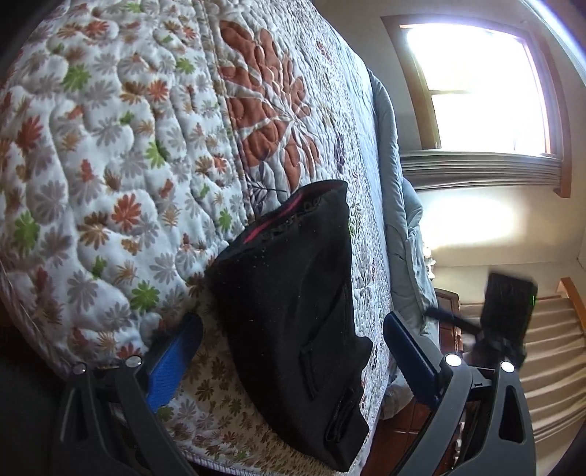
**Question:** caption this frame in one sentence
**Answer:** A tilted wrist-camera view of a black garment lying on a bed with a floral quilt, with a bright window in the background.

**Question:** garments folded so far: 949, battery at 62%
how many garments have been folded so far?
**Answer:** 949 garments have been folded so far.

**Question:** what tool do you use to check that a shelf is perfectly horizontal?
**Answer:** A spirit level

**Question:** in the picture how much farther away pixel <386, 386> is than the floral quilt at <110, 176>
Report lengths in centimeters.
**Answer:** Around 80.7 cm.

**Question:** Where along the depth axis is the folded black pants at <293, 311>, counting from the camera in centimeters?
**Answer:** Around 13.9 cm.

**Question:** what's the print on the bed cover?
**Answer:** It has a print of small flowers and leaves in brown, green and grey on a pale background.

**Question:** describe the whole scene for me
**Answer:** The camera looks along a bed covered in a floral quilt, with a black garment lying on it near the gripper. The view is tilted, and a bright wood-framed window sits in a pale wall at the upper right. Dark gripper parts with blue pieces show along the bottom.

